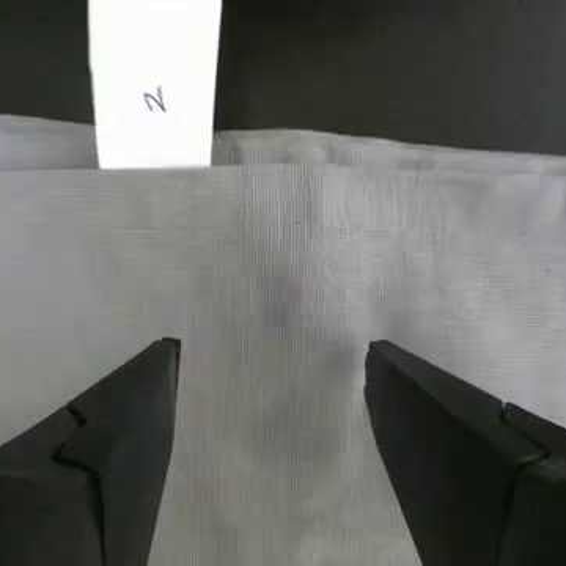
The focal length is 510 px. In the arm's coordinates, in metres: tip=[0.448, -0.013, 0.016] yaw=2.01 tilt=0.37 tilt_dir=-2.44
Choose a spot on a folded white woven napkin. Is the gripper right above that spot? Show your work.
Folded white woven napkin: at (269, 299)
Spot straight below the gripper: (286, 355)
Offset right in the image ≈ -0.004 m
Offset up in the image ≈ 0.014 m
Image right, in the arm's axes = (cos(yaw), sin(yaw)) = (cos(2.01), sin(2.01)) = (-0.425, 0.905)
Image up, in the arm's axes = (-sin(yaw), cos(yaw)) = (-0.905, -0.425)
Move = offset right * image right + offset up * image up = -0.004 * (-0.425, 0.905) + 0.014 * (-0.905, -0.425) = (-0.011, -0.010) m
Goal = tip + move = (0.448, -0.013) + (-0.011, -0.010) = (0.437, -0.023) m
Length of the move = sqrt((-0.011)^2 + (-0.010)^2) = 0.015 m
Lined up (within 0.02 m)? 0.015 < 0.02, so yes
